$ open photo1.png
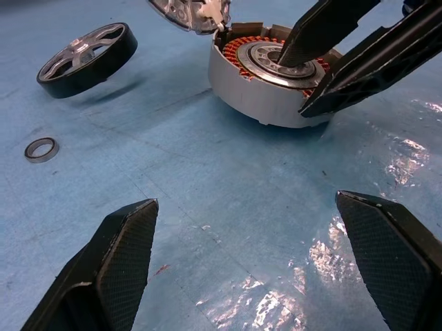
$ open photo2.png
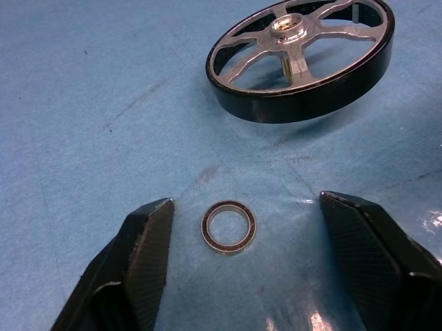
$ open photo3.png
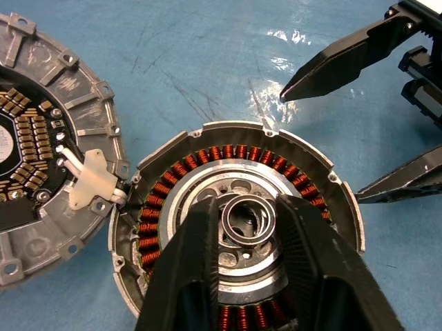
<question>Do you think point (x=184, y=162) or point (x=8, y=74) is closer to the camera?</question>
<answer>point (x=8, y=74)</answer>
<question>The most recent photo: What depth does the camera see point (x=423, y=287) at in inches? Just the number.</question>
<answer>5.1</answer>
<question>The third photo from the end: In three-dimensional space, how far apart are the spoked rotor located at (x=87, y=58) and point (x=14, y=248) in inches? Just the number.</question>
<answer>6.1</answer>
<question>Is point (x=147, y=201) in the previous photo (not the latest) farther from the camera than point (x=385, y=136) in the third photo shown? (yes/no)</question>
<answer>no</answer>
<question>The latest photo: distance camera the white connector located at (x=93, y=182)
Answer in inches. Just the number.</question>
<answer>4.1</answer>
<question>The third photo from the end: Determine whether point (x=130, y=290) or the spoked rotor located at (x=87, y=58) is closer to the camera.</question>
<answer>point (x=130, y=290)</answer>
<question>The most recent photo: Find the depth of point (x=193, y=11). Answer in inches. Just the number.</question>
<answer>8.9</answer>
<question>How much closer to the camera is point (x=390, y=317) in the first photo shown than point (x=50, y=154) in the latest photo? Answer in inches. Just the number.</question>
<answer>1.1</answer>
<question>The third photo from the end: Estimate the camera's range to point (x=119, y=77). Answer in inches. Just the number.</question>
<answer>9.2</answer>
